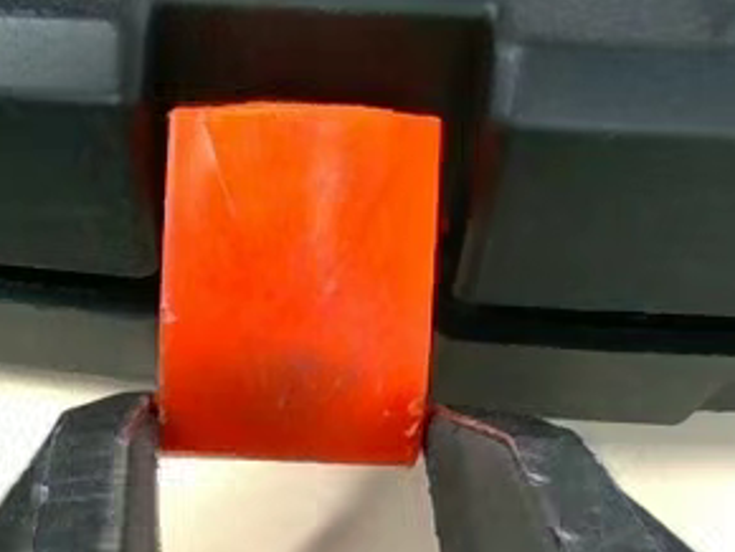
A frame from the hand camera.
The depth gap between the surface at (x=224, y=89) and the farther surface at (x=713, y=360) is 24mm.
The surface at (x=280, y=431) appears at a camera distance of 101mm.
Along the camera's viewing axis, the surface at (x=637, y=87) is 103mm out.
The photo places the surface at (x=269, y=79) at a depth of 104mm.
